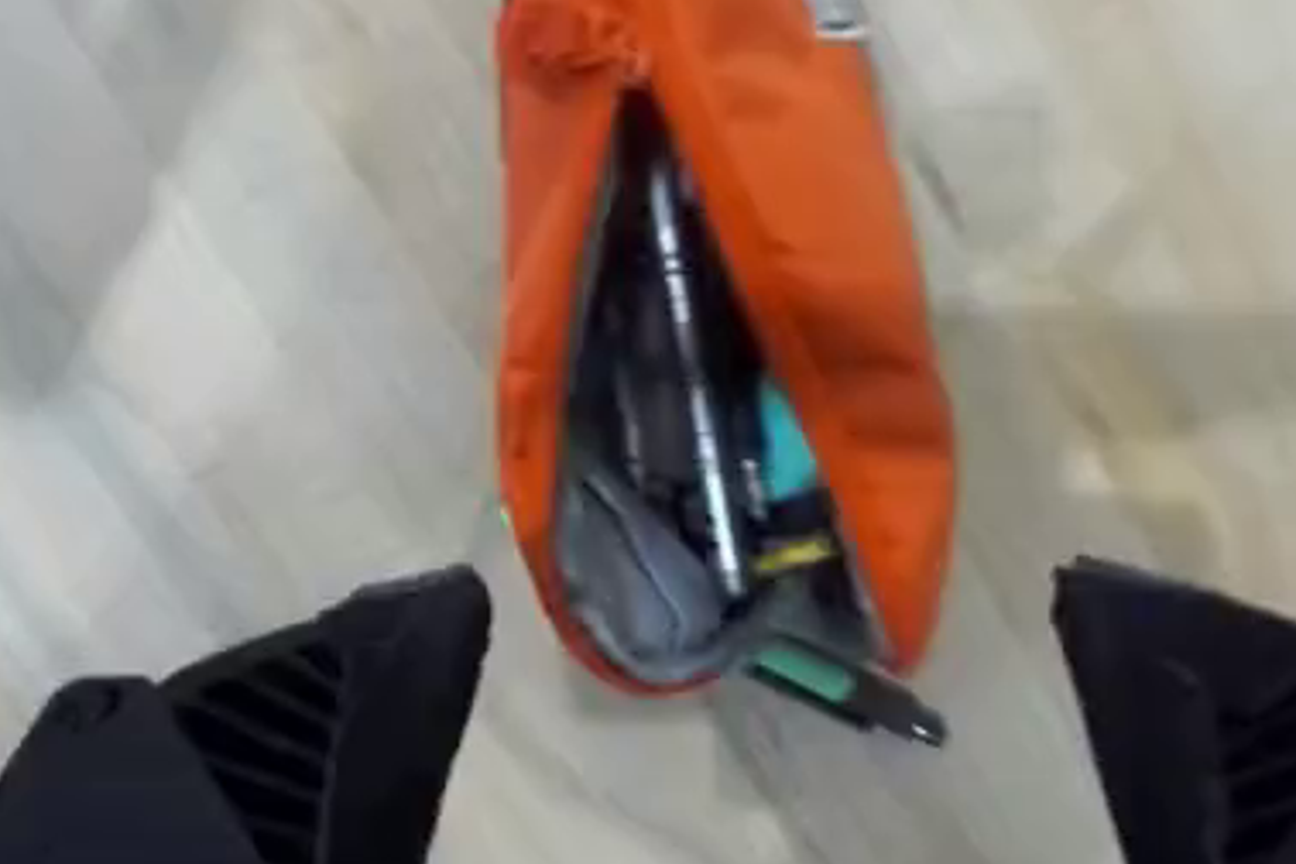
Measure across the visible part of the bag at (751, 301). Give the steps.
Real size ≈ 9.1 cm
Edge pixels: (505, 301), (924, 301)
Size in pixels = 924 − 505 = 419 px
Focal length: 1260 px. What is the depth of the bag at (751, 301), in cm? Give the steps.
Distance from the camera = focal length × real size / size in pixels = 1260 × 9.1 / 419 = 27.4 cm
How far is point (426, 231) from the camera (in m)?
0.354
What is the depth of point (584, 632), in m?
0.296
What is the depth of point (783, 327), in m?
0.271
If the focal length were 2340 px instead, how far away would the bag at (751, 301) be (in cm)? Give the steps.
Distance from the camera = focal length × real size / size in pixels = 2340 × 9.1 / 419 = 50.8 cm
